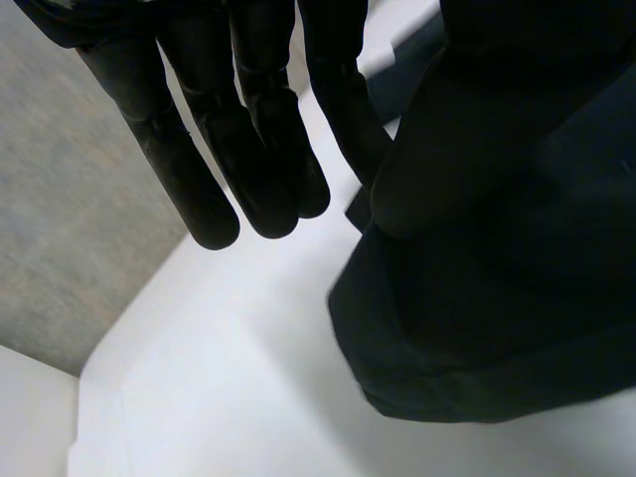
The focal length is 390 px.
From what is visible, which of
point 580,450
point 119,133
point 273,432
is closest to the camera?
point 580,450

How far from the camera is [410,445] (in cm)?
16.0

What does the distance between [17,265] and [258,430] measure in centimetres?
42.6

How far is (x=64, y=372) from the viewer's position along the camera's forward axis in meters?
0.491

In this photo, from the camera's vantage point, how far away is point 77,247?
499mm

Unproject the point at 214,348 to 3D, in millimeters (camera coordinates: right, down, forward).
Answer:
(-84, 85, 310)

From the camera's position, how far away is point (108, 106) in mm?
485

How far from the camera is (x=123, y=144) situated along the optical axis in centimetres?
50.2

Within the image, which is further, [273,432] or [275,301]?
[275,301]

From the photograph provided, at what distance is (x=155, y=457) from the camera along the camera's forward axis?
27.0 centimetres

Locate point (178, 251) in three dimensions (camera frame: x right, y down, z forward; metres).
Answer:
(-0.195, 0.014, 0.541)

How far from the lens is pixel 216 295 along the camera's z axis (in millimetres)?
367

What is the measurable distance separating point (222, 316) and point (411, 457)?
0.215 metres

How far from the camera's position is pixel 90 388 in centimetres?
44.9

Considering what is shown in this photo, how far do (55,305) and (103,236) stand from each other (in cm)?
10.8

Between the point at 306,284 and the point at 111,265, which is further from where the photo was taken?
the point at 111,265

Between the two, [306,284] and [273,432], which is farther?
[306,284]

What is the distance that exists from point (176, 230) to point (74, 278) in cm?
14.2

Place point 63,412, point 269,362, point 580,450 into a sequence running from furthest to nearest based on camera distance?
point 63,412 → point 269,362 → point 580,450

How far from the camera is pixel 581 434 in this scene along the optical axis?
0.129m

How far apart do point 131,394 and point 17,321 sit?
9.42 inches

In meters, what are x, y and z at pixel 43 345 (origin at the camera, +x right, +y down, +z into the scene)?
(-0.359, 0.135, 0.503)

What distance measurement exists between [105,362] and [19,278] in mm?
149
